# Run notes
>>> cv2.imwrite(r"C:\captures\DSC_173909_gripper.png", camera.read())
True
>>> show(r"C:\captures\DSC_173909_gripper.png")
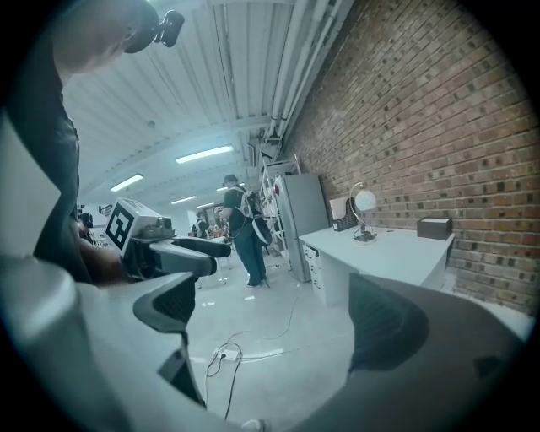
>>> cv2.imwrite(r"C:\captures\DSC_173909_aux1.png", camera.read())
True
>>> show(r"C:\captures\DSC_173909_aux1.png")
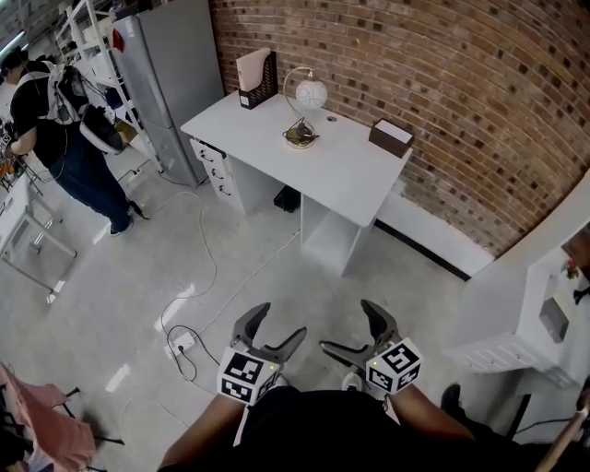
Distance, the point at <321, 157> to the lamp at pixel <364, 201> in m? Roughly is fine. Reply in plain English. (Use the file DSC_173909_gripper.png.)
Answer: Looks like 1.1 meters.
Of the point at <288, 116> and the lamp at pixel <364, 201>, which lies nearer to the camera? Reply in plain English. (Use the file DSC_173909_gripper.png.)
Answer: the lamp at pixel <364, 201>
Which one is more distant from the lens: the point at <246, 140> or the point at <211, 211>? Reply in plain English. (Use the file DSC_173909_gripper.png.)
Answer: The point at <211, 211> lies farther out.
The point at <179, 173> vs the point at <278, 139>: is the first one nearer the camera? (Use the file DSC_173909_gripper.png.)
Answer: Nope
